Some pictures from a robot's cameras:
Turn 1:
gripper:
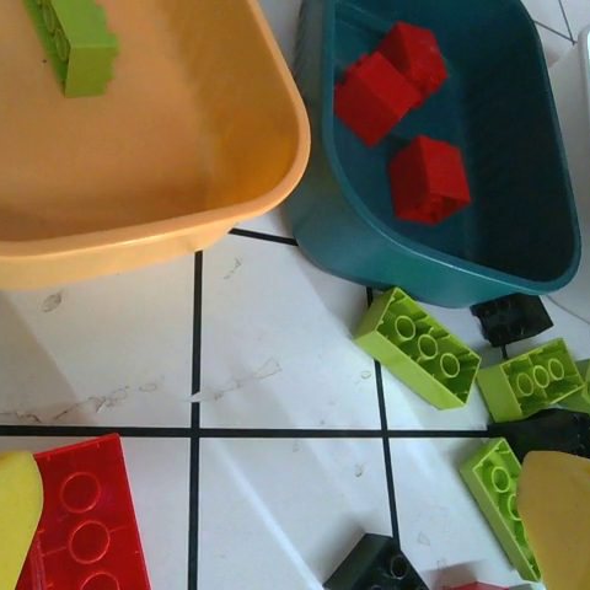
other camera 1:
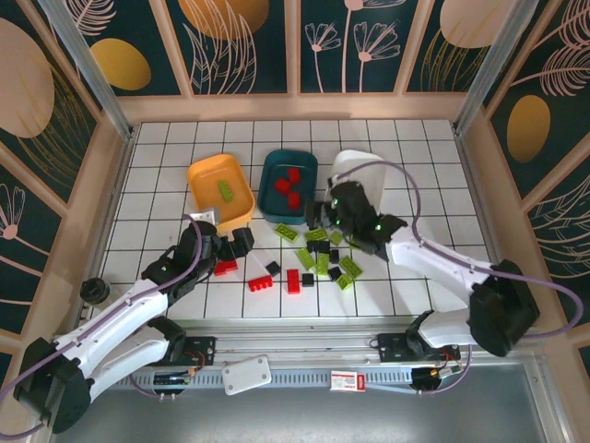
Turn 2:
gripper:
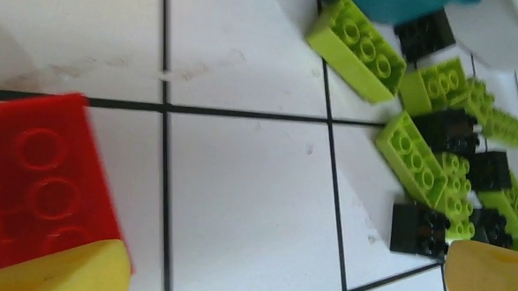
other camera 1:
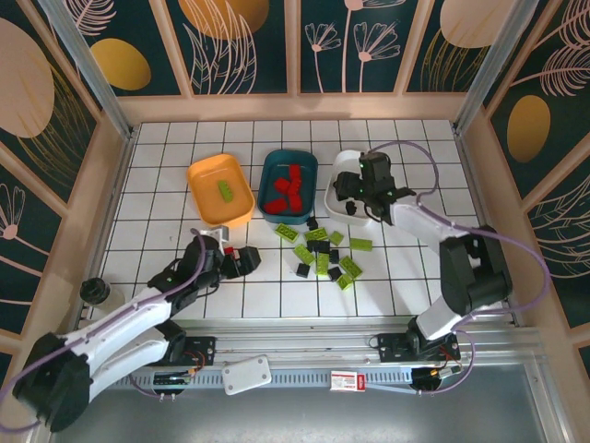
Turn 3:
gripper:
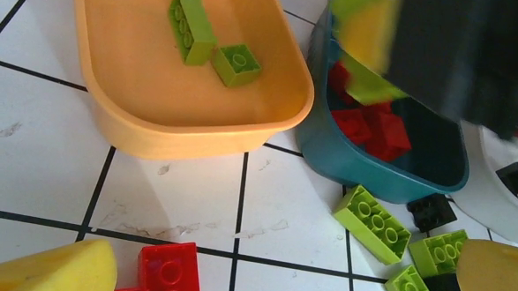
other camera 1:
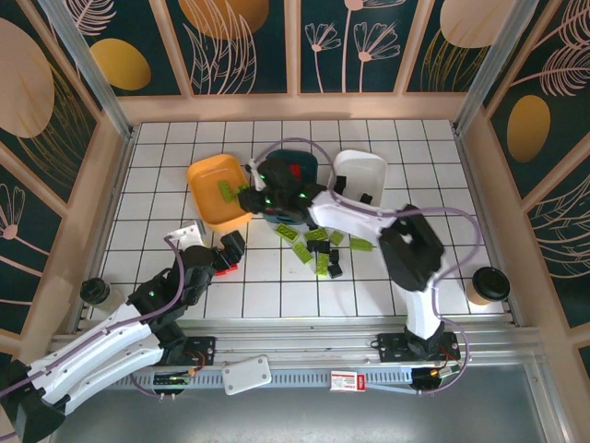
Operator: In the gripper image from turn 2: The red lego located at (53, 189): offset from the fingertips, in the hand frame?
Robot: 73 mm to the left, 8 mm up, 19 mm forward
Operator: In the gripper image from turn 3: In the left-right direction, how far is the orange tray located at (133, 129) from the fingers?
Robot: 84 mm to the left
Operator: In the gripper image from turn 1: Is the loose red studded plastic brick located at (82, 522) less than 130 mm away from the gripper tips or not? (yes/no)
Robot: Yes
